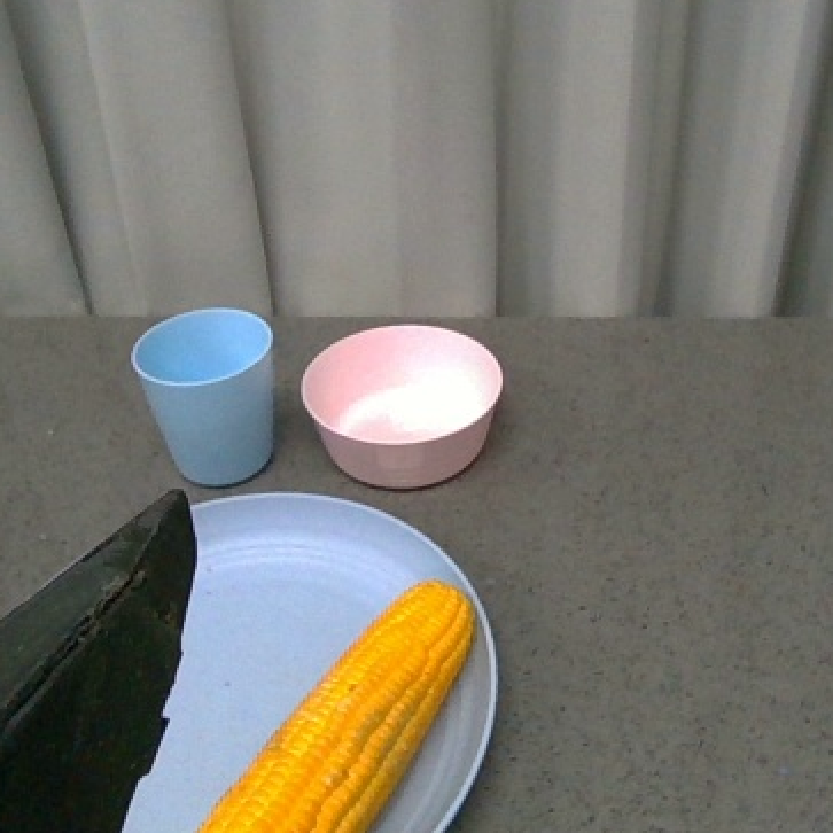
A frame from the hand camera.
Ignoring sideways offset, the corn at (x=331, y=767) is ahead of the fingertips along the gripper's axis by 13 cm.
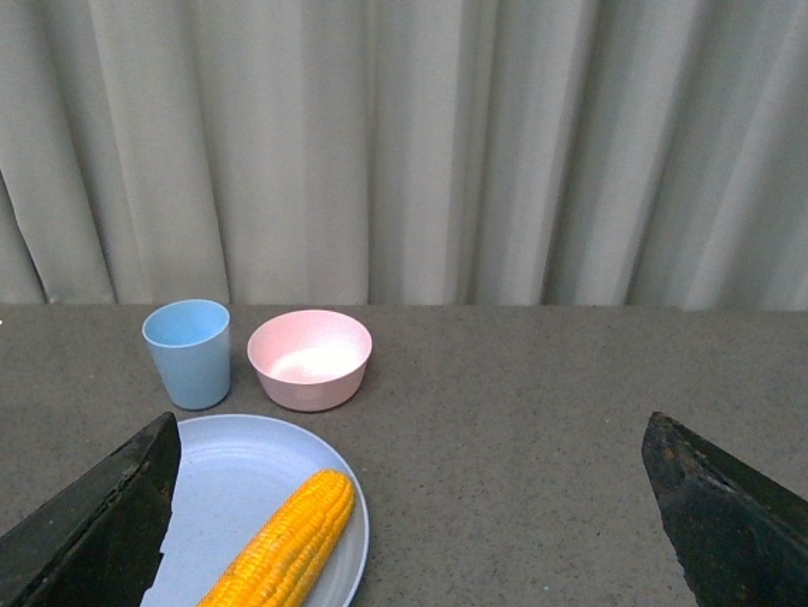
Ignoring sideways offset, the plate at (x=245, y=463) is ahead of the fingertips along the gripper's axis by 26 cm.
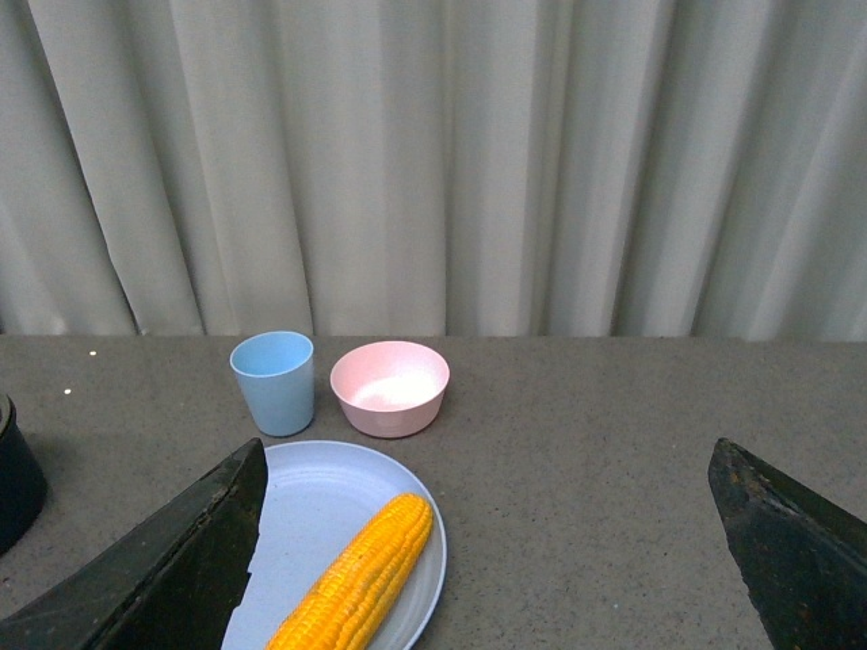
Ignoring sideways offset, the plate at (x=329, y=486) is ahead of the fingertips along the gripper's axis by 26 cm.
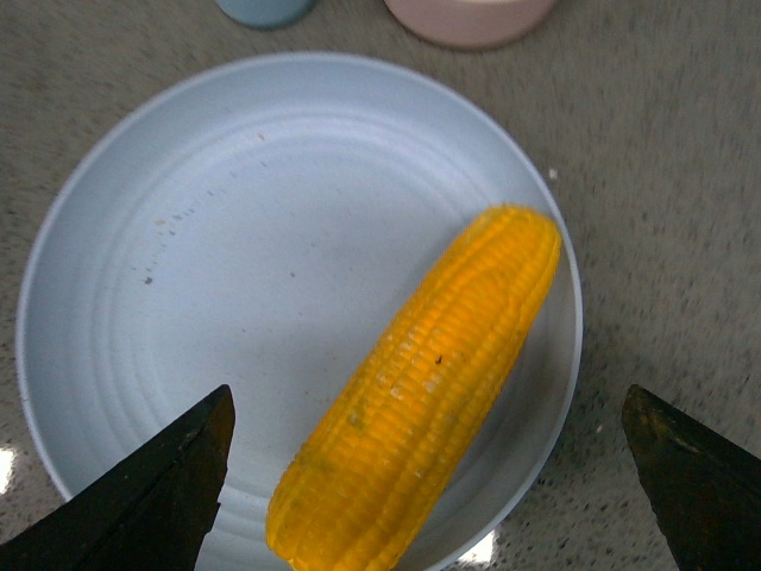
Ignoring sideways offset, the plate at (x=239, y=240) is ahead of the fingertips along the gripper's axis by 13 cm.
